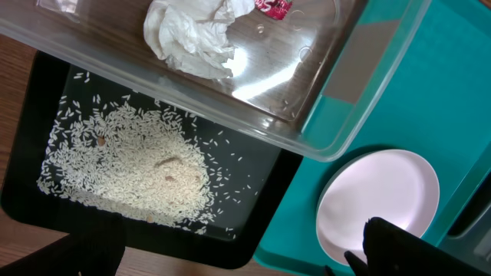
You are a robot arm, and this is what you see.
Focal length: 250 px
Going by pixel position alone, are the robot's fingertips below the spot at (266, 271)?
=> No.
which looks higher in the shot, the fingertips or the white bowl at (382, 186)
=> In the shot, the white bowl at (382, 186) appears higher than the fingertips.
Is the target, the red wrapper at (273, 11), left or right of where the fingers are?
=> It's right for the red wrapper at (273, 11).
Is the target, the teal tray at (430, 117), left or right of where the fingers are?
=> It's right for the teal tray at (430, 117).
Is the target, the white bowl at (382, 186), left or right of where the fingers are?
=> It's right for the white bowl at (382, 186).
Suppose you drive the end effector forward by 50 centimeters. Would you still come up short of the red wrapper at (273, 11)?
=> No
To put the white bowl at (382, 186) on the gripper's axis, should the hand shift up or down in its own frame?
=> It's down.
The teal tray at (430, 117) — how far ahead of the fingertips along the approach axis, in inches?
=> Approx. 9.8 inches.
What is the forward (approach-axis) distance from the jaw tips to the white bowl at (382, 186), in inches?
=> I'd say 8.6 inches.
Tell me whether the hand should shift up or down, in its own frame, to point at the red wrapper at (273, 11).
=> It's up.
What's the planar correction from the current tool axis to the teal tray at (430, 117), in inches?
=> The gripper should go 10.0 inches right and 2.0 inches down.
